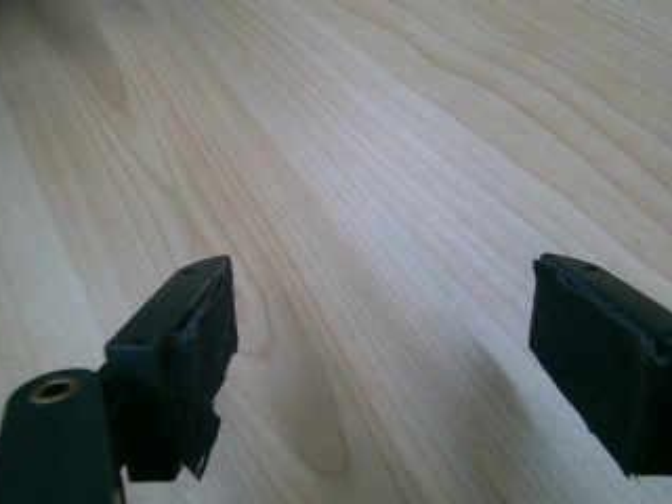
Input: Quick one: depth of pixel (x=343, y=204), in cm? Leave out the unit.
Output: 14.5
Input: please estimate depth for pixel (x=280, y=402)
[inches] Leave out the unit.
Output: 4.6
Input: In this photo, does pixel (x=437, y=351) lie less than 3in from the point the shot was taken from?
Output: No
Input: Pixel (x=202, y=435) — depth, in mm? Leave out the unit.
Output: 75
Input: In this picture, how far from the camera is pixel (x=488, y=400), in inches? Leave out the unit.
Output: 4.4
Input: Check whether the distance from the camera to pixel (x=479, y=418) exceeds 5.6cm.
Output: Yes
